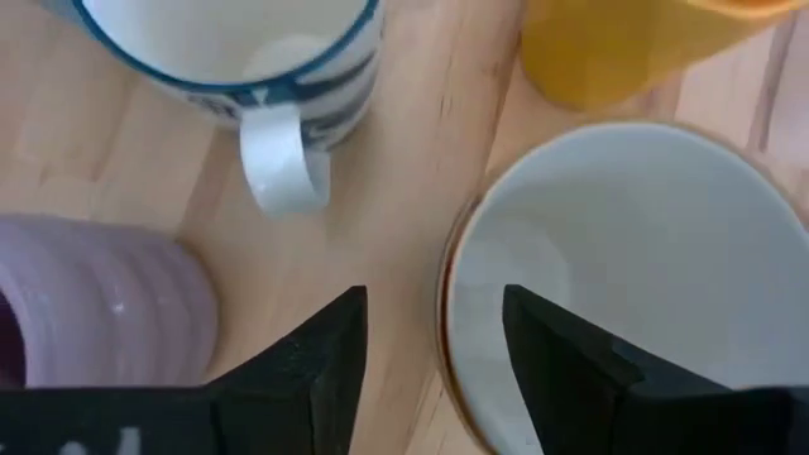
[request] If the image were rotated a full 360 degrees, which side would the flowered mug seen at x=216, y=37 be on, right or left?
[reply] left
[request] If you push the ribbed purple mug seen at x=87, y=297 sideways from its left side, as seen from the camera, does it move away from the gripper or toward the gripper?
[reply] toward the gripper
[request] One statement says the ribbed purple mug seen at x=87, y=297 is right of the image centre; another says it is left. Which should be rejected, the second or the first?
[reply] the first
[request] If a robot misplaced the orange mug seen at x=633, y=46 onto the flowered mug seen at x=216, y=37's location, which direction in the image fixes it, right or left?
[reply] right
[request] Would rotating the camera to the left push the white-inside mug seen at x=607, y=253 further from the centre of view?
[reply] yes
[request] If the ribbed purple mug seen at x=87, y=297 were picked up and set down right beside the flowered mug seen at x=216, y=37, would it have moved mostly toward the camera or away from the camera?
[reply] away from the camera
